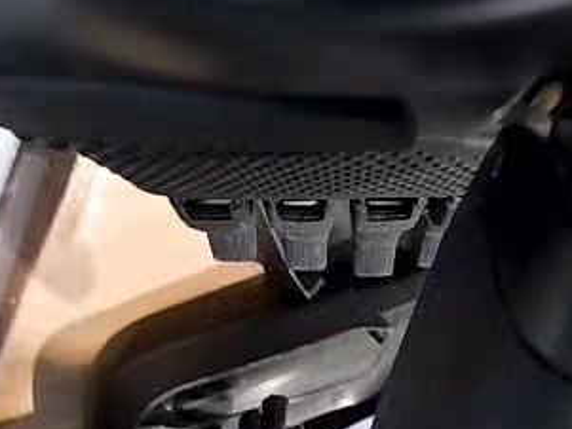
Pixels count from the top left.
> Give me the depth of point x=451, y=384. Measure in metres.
Point x=451, y=384 is at a depth of 0.065 metres.
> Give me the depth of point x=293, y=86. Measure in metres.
Point x=293, y=86 is at a depth of 0.064 metres.
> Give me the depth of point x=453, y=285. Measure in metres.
Point x=453, y=285 is at a depth of 0.066 metres.
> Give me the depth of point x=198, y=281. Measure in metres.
Point x=198, y=281 is at a depth of 0.331 metres.
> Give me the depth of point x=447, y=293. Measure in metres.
Point x=447, y=293 is at a depth of 0.067 metres.
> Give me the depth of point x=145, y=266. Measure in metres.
Point x=145, y=266 is at a depth of 0.309 metres.
